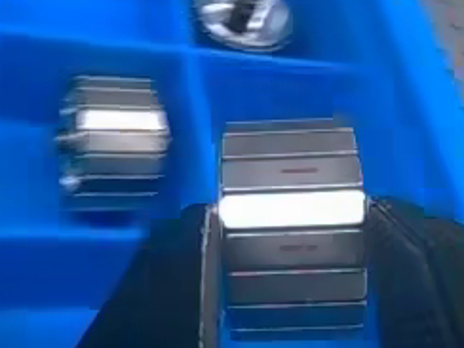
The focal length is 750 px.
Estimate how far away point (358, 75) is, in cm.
20.4
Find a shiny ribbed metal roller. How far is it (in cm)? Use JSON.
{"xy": [293, 200], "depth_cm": 10.1}
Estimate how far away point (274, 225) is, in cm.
9.9
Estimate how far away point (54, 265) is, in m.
0.161
